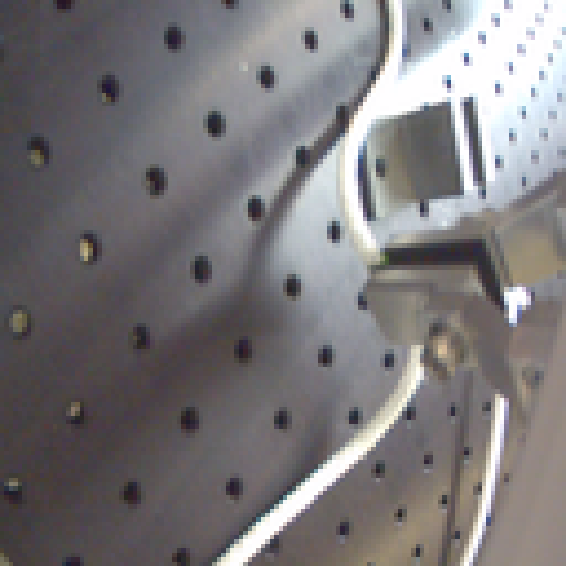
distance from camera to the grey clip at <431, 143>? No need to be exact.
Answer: 181 mm
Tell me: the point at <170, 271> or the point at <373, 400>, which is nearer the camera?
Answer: the point at <170, 271>
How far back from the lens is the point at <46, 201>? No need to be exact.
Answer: 114 mm
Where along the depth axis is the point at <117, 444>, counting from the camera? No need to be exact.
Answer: 127 mm
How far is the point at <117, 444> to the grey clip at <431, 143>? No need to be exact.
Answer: 145 mm
